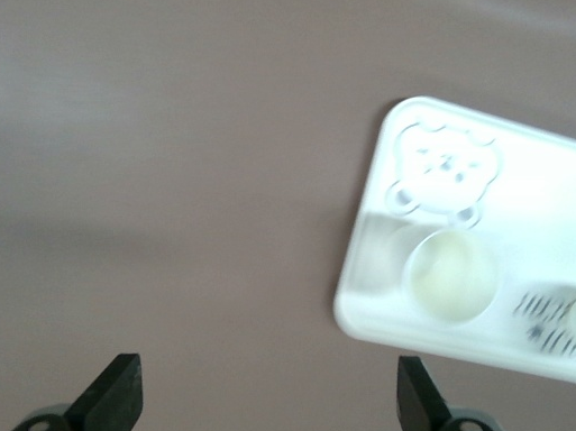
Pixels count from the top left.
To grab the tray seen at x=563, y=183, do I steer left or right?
right
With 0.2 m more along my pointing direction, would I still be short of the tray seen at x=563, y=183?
yes
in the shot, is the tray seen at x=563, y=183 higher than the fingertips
yes
